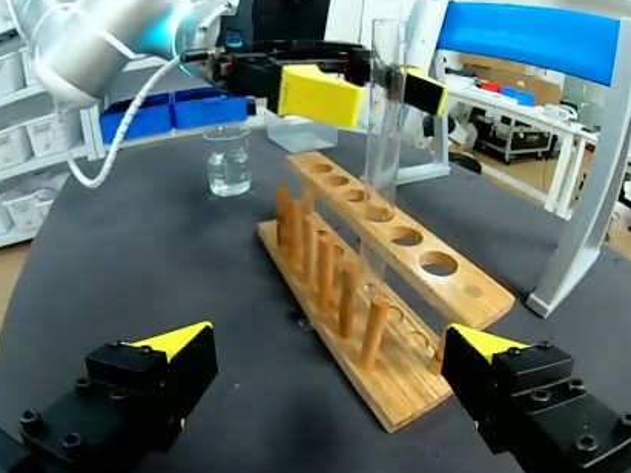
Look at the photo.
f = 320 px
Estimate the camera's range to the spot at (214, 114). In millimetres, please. 1606
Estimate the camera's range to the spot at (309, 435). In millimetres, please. 167
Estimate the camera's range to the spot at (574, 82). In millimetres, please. 3740
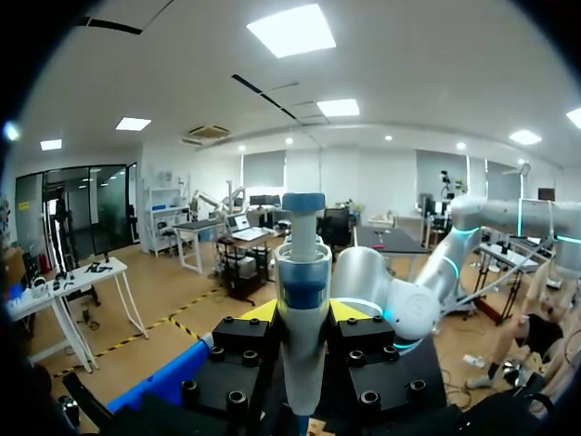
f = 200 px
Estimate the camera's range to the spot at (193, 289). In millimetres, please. 2360
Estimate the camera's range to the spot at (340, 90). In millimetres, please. 2152
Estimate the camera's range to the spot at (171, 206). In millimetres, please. 4162
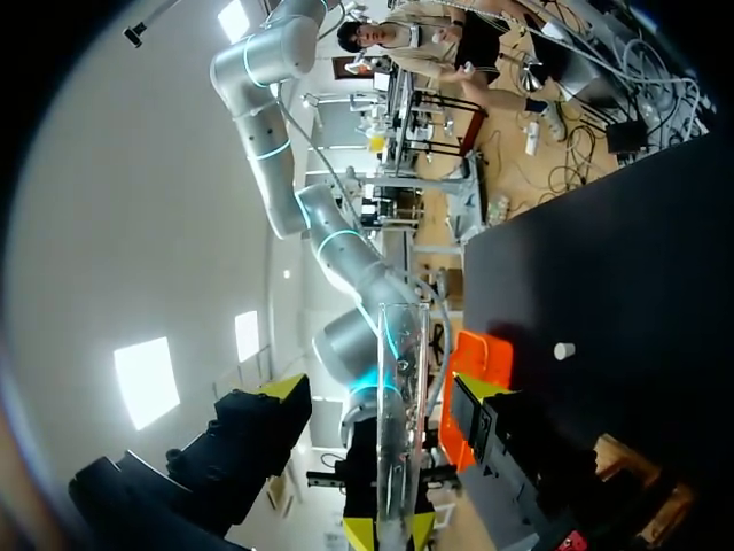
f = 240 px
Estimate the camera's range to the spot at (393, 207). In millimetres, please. 4382
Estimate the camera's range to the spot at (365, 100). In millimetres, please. 4023
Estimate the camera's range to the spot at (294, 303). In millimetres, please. 4819
